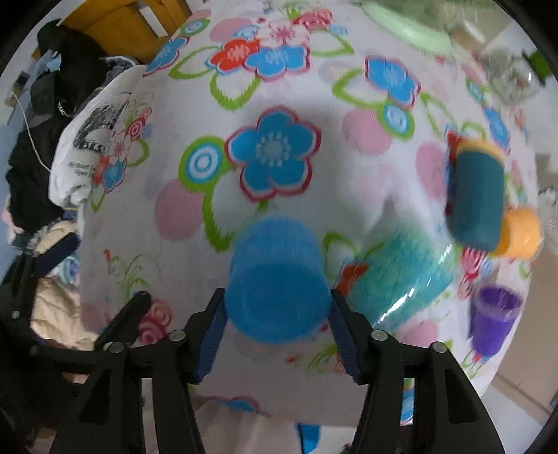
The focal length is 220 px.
### Of the two, the surface at [329, 189] and the surface at [392, 292], which is closest to the camera? Tell me briefly.
the surface at [392, 292]

### Estimate the true distance between the surface at [147, 193] and the surface at [141, 121]. Use inches. Tell me briefly.
Close to 3.8 in.

### From the camera, how far is the surface at [196, 180], in inches? Tell me briefly.
About 7.4 in.

### What depth does the camera see the surface at [141, 121] at, in inches? Tell me briefly.
Approximately 7.4 in.

### Any idea how far the surface at [230, 198] is from the surface at [196, 180], in inches? Tell me briefly.
I get 1.5 in.

### Compute the depth of the surface at [147, 193] in camera coordinates. Use inches. Tell me briefly.
The camera is 7.5 in from the surface at [147, 193].

